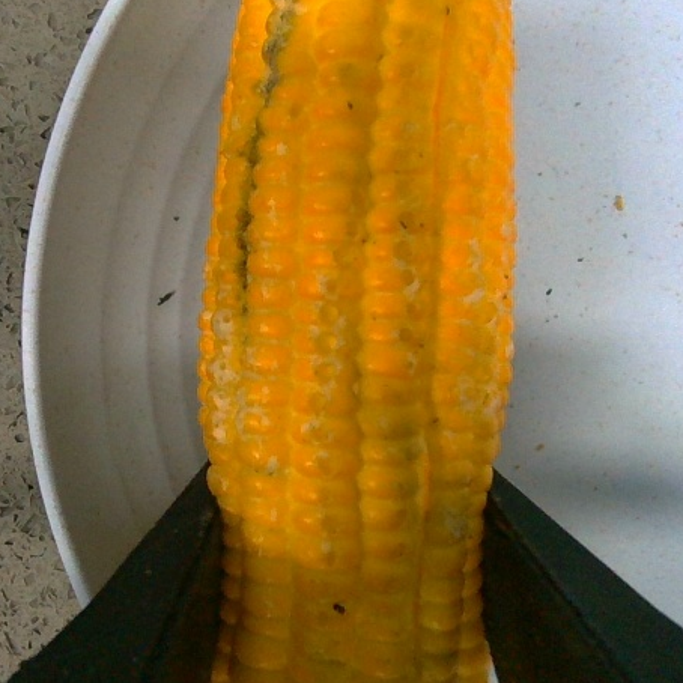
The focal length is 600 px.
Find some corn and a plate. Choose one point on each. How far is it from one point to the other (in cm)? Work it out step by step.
Corn: at (355, 321), depth: about 7.5 cm
Plate: at (632, 440), depth: about 11.8 cm
Gap in the image plane: about 6.5 cm
Depth gap = 11.8 - 7.5 = 4.3 cm
Distance = sqrt(gap in the image plane^2 + depth gap^2) = sqrt(6.5^2 + 4.3^2) = 7.8 cm
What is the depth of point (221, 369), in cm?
8.3
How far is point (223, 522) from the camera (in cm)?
8.3
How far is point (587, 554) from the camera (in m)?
0.074
